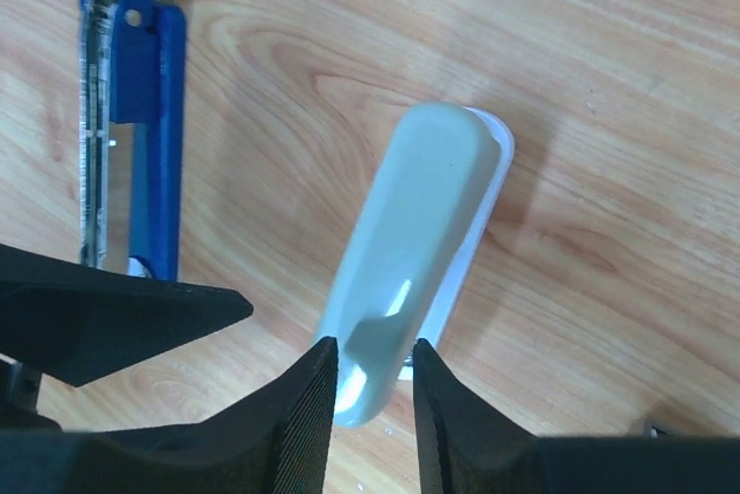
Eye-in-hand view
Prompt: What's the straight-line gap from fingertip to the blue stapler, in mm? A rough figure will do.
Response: about 161 mm

